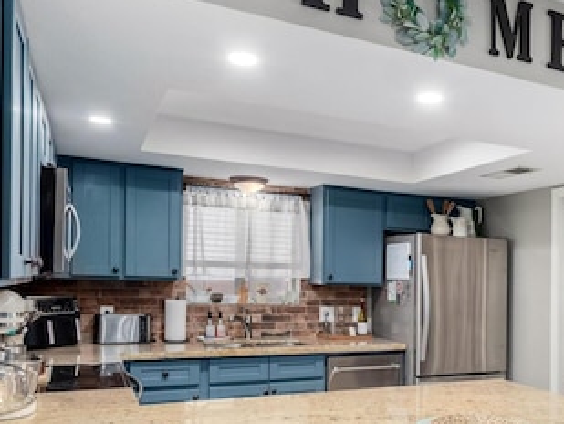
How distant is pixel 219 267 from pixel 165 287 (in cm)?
44

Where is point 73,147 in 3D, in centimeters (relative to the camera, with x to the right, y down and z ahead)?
(-123, -37, 376)

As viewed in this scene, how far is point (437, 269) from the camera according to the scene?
4390mm

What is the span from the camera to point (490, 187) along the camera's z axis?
4441 millimetres

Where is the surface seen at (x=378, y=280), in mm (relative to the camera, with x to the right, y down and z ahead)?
(829, 584, 4746)

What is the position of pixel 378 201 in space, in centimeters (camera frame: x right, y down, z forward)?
(83, -8, 479)

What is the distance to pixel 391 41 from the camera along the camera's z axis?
6.34ft

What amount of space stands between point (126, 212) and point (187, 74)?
2.05 meters

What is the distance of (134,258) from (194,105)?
1.25m

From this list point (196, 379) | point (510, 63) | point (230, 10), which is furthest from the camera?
point (196, 379)

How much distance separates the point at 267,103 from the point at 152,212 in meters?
1.85

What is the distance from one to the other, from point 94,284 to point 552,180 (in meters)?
3.43

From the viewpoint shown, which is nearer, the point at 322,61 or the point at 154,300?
the point at 322,61

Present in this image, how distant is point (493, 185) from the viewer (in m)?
4.35

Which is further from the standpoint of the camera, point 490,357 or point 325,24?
point 490,357

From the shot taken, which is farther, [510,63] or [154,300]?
[154,300]

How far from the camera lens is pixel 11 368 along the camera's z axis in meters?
2.20

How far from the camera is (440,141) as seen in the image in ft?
13.3

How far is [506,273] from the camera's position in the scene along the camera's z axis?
4.60 metres

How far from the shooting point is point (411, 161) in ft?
14.6

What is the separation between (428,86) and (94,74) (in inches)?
51.1

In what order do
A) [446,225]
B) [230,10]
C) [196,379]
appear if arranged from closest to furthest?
[230,10] → [196,379] → [446,225]

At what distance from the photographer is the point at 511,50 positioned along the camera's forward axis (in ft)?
6.81
